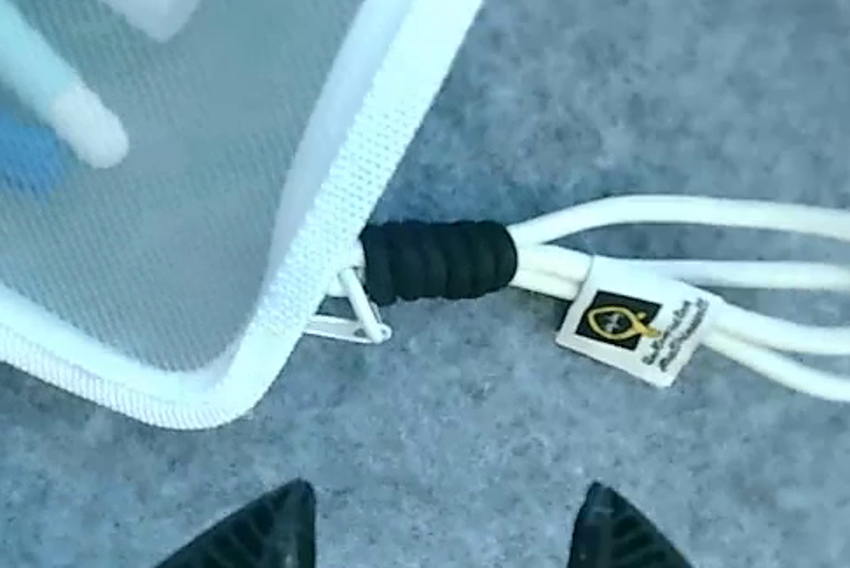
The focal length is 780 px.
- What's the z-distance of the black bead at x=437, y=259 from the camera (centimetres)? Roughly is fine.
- About 17 centimetres.
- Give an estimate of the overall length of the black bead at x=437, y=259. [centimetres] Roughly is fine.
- About 3 centimetres.
